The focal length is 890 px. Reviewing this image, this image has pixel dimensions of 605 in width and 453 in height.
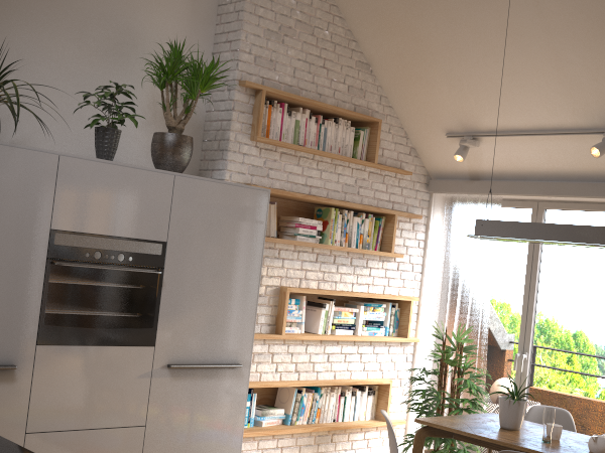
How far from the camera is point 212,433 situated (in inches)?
212

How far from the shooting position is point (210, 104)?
6.18 metres

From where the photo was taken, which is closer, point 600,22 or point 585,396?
point 600,22

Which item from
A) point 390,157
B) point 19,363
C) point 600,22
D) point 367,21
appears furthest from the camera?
point 390,157

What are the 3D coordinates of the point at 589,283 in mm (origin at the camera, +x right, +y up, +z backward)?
(2151, -427, -6767)

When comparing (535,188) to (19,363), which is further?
(535,188)

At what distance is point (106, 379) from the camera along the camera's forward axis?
4.84 metres

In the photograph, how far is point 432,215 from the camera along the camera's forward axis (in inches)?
298

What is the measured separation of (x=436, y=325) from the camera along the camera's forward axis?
7348 mm

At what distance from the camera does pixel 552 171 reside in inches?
264

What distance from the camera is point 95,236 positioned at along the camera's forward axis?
4.74 meters

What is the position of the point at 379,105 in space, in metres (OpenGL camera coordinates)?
(0.61, 0.96, -7.06)

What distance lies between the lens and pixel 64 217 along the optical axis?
461 centimetres

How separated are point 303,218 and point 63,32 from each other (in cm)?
217

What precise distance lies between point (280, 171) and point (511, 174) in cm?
189

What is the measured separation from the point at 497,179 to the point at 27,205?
13.0 ft

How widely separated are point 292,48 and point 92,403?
293 cm

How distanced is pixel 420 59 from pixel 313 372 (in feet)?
8.07

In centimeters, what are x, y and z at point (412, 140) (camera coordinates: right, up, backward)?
(90, 71, -734)

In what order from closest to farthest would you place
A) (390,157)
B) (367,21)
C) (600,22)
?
(600,22)
(367,21)
(390,157)

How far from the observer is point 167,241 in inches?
200

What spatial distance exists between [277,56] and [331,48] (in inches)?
21.7

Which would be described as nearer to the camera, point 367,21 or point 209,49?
point 209,49
